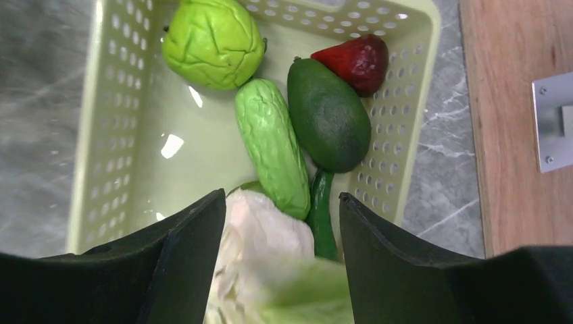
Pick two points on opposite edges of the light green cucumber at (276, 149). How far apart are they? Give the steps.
Physical span ≈ 3.9 cm
Edge pixels: (250, 158), (297, 143)
Span in the image = √((297 - 250)² + (158 - 143)²) = 49 px
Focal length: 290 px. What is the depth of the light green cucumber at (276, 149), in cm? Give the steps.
Distance from the camera = focal length · physical span / span in the image = 290 · 3.9 / 49 = 23.1 cm
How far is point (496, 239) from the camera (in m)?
0.318
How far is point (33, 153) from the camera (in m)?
0.232
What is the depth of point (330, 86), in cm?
22.1
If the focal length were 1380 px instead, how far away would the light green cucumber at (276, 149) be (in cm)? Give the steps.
Distance from the camera = focal length · physical span / span in the image = 1380 · 3.9 / 49 = 109.8 cm
